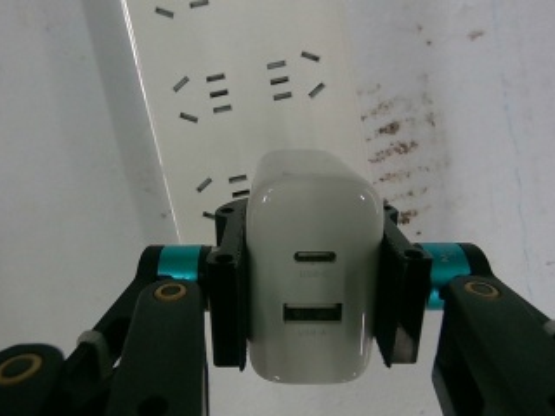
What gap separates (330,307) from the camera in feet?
0.291

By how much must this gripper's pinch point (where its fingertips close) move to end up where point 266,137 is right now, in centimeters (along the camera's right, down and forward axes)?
(-0.9, -3.5, 4.4)

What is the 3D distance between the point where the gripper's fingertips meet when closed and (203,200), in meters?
0.059

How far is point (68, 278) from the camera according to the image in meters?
0.188

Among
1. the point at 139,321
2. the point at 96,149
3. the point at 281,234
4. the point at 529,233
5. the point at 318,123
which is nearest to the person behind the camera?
the point at 139,321

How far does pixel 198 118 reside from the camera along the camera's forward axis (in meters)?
0.154

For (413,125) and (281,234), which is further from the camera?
(413,125)

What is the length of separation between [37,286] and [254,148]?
0.135 meters

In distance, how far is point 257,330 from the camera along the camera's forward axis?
91mm

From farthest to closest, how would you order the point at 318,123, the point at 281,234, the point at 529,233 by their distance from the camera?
the point at 529,233 → the point at 318,123 → the point at 281,234

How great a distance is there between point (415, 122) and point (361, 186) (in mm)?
122

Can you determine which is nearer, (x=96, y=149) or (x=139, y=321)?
(x=139, y=321)

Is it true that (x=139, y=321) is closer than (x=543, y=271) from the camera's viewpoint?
Yes

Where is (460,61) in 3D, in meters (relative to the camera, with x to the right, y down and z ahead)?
(0.089, -0.071, 0.186)

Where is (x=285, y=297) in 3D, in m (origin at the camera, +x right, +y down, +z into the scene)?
(0.002, 0.021, 0.087)

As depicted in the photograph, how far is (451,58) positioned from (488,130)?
0.041 meters

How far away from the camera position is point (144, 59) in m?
0.149

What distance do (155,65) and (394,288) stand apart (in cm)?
12.5

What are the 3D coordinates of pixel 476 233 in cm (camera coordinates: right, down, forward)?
(10.3, 1.3, 19.8)

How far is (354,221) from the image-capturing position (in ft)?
0.276

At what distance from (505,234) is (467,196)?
0.030 meters

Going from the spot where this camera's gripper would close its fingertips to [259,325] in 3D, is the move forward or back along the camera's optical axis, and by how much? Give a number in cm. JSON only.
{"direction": "back", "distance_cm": 2.3}

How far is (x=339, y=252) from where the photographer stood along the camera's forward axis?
85 millimetres

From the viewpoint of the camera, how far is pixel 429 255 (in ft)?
0.263

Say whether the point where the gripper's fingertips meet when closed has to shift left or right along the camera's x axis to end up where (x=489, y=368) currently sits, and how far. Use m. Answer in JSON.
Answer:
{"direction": "right", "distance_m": 0.026}

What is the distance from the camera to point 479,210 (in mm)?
197

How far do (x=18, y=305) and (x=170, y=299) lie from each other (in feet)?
0.557
